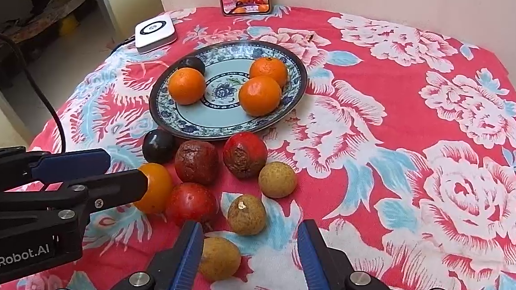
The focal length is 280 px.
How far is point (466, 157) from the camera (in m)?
0.176
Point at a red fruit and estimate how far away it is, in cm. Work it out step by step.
Location: (245, 153)
Opposite edges: (226, 142), (262, 167)
Apparent span = √((262 − 226)² + (167 − 142)²) = 44 px
Real span ≈ 2.9 cm
Distance = focal length × real span / apparent span = 280 × 2.9 / 44 = 18.5 cm
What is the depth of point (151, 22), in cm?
37.7
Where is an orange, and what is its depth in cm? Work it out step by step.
Location: (259, 95)
Opposite edges: (242, 107), (278, 83)
Apparent span = √((278 − 242)² + (107 − 83)²) = 43 px
Real span ≈ 3.4 cm
Distance = focal length × real span / apparent span = 280 × 3.4 / 43 = 22.1 cm
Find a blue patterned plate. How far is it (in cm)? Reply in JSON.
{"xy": [217, 117], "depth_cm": 23.5}
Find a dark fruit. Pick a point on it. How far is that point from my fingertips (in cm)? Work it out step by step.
Where the fingertips would meet: pixel (254, 232), depth ≈ 12.9 cm
Dark fruit: pixel (197, 159), depth ≈ 17.9 cm
Ahead = object depth − fingertip depth = 17.9 − 12.9 = 5.0 cm
Right of the fingertips ≈ -3.7 cm
Down from the fingertips ≈ -3.5 cm
Total distance = √(ahead² + right² + down²) = √(5.0² + (-3.7)² + (-3.5)²) = 7.1 cm
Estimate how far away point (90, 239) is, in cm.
17.7
